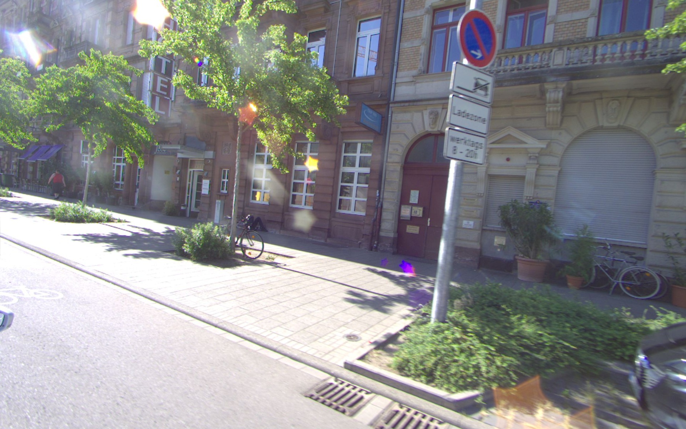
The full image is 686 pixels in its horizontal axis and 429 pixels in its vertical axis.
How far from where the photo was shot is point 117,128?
12.5 metres

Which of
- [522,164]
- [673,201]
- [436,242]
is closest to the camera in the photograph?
[673,201]

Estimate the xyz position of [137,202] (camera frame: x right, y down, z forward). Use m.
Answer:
(-12.24, -1.25, 20.79)

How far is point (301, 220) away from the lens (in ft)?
45.8

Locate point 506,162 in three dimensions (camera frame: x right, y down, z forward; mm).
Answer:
(4580, -1671, 9960)

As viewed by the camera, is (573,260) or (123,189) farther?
(123,189)

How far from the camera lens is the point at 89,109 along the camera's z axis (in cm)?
1214

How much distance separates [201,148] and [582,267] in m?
16.2

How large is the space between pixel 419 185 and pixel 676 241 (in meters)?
6.42

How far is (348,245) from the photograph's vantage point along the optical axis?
1258cm

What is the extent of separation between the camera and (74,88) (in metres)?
12.7

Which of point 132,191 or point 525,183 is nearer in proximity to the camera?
point 525,183

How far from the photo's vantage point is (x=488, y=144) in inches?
153

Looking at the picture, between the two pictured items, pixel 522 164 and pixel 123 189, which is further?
pixel 123 189

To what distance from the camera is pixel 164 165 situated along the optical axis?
20.6 metres

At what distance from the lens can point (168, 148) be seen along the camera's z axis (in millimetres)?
16597

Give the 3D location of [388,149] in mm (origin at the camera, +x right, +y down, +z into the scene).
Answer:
(1490, -2426, 11947)

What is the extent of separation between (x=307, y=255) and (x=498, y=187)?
5894 millimetres

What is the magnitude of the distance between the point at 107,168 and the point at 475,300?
24366 millimetres

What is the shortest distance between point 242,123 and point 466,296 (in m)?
6.66

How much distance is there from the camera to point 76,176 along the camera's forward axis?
76.5ft

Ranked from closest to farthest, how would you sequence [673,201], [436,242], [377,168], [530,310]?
[530,310] → [673,201] → [436,242] → [377,168]

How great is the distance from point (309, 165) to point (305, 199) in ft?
4.70
